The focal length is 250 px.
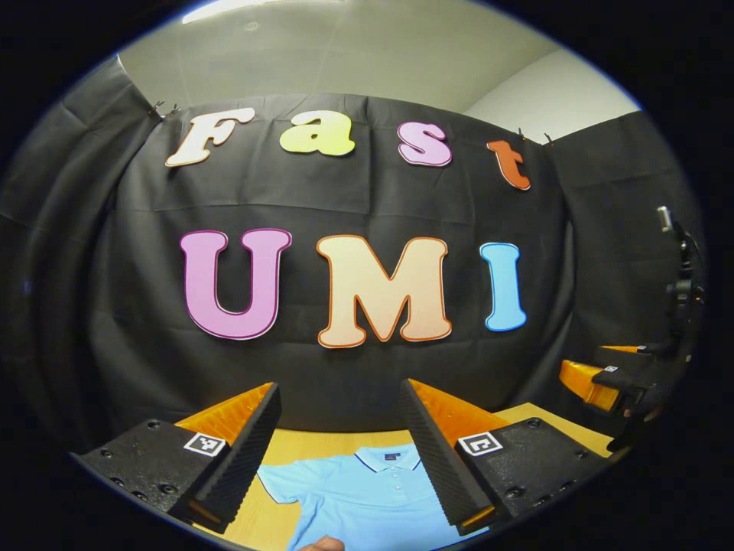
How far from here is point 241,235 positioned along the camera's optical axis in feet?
1.785

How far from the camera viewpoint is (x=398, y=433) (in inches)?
20.69

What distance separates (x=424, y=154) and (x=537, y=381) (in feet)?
3.106

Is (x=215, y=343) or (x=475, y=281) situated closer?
(x=215, y=343)

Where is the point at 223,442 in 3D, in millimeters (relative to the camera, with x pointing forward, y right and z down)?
(56, -49, 68)

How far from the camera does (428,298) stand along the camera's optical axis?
0.576 meters

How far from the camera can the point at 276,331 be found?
1.688 ft

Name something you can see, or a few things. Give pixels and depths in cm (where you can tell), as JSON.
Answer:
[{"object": "light blue polo shirt", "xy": [362, 497]}, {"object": "wooden table", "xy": [313, 441], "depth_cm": 46.9}]

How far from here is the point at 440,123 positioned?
29.17 inches

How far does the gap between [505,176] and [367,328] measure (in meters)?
0.738

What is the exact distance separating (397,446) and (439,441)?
555 mm

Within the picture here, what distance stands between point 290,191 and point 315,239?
174mm

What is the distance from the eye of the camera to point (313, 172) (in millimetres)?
613

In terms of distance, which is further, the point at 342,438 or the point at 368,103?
the point at 368,103

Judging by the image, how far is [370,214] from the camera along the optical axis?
0.614m

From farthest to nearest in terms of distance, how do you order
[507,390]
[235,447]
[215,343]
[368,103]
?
1. [368,103]
2. [507,390]
3. [215,343]
4. [235,447]

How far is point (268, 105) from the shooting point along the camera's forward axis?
25.64 inches

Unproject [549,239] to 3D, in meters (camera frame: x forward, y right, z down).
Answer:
(0.653, 0.623, -0.137)
